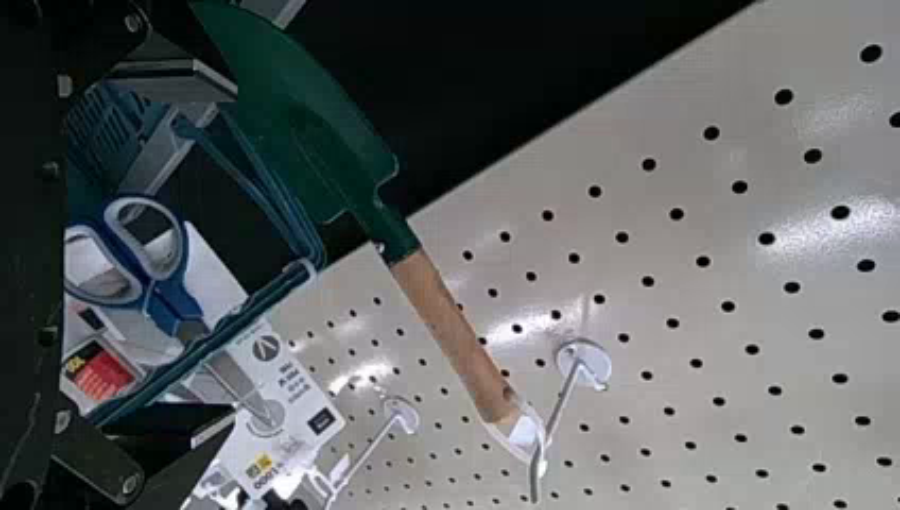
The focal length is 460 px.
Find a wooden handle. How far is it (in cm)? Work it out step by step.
Location: (414, 270)
Edge pixels: (406, 257), (508, 421)
Size in pixels = sqrt((508 - 406)^2 + (421 - 257)^2) = 193 px
True size: about 8.7 cm
Depth = focal length * true size / size in pixels = 460 * 8.7 / 193 = 20.7 cm
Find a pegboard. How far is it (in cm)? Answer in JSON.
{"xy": [676, 234], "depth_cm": 23.2}
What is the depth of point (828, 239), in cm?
20.7
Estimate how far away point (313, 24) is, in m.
0.285
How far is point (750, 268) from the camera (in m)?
0.225
